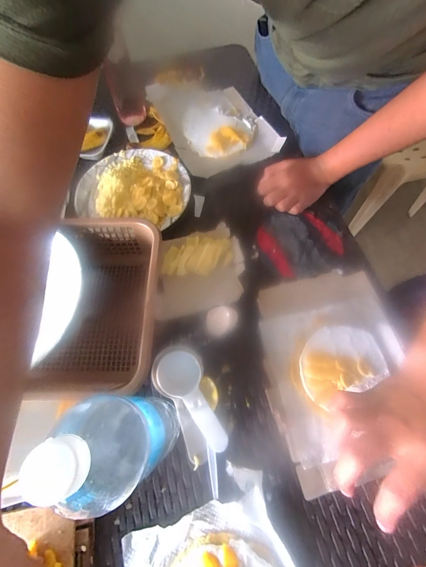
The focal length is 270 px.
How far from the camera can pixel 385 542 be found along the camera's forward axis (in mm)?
340

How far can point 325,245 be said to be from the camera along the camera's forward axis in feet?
1.604

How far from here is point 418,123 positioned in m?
0.372

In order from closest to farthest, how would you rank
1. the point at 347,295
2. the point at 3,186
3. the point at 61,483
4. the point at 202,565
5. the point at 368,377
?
the point at 61,483 < the point at 3,186 < the point at 202,565 < the point at 368,377 < the point at 347,295

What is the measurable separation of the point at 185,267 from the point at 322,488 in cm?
37.6

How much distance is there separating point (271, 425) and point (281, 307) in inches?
7.04

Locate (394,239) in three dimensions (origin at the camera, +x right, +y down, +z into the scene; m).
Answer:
(1.035, -0.250, 1.519)

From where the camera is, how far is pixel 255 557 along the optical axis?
0.327m

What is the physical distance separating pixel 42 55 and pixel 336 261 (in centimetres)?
46.7

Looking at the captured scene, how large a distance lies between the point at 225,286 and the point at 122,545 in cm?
38.2

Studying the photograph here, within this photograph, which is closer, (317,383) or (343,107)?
(317,383)

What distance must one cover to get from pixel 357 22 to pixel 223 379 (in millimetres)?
450

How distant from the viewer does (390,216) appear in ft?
5.168

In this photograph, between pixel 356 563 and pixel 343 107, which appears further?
pixel 343 107

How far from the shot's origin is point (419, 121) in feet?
1.215

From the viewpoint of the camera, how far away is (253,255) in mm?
491

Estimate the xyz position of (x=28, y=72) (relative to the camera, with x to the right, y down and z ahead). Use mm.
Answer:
(-128, -147, 185)

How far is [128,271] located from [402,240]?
1.608 m

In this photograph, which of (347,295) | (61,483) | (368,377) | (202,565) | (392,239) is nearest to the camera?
(61,483)

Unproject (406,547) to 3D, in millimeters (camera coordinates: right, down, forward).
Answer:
(249, 341, 343)

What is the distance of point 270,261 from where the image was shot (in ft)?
1.586

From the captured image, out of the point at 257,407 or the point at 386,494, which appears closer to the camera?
the point at 386,494

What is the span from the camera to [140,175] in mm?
573
